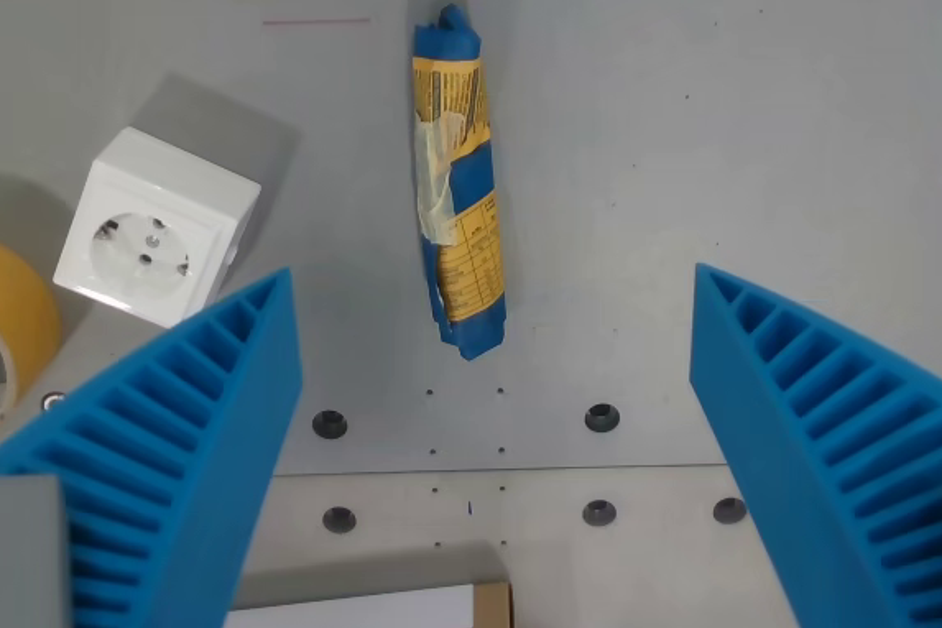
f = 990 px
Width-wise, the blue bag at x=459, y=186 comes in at 1.4 in.
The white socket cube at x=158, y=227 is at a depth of 16.9 in.
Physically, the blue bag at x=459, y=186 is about 6.1 in in length.
